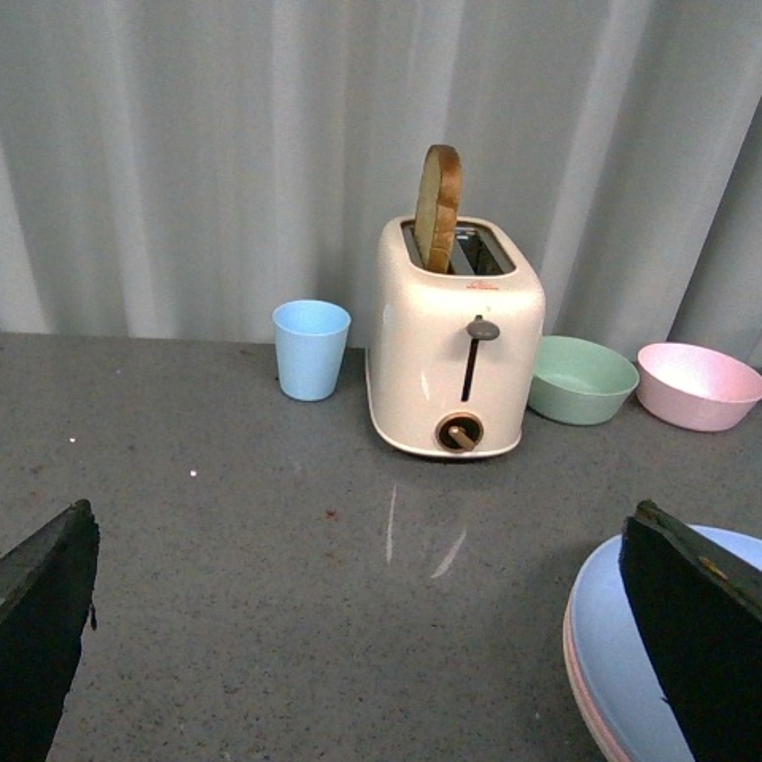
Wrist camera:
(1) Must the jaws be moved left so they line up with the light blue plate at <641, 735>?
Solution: no
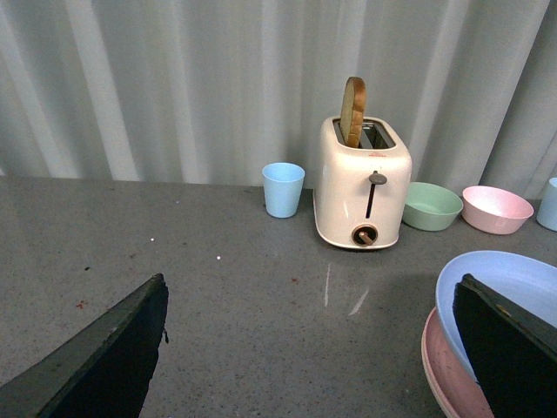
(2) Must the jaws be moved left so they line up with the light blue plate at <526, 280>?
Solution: no
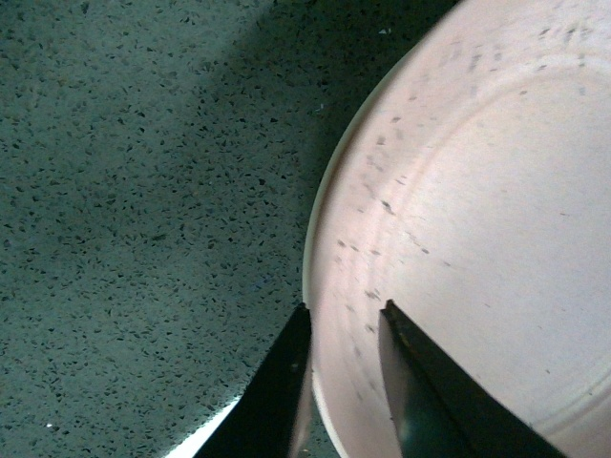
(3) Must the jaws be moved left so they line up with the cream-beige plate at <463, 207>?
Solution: no
